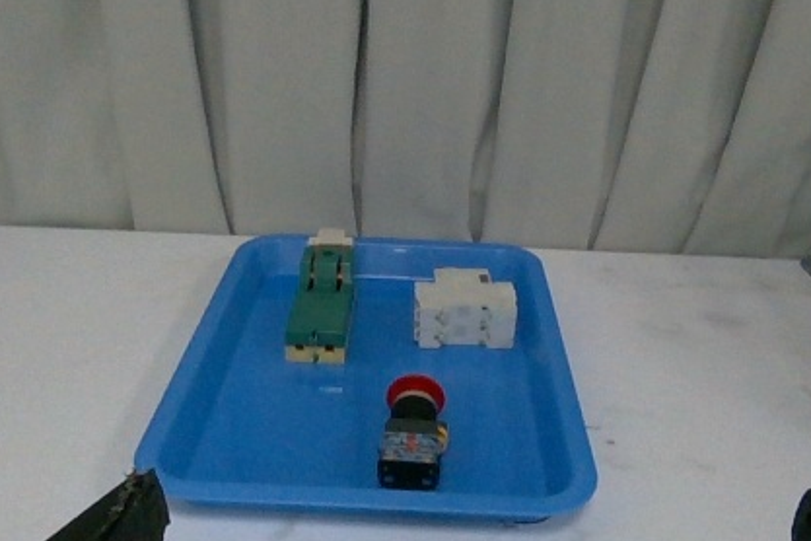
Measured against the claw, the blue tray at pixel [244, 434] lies left.
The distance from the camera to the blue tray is 51cm.
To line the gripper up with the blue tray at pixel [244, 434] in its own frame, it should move 11cm to the left and 25cm down.
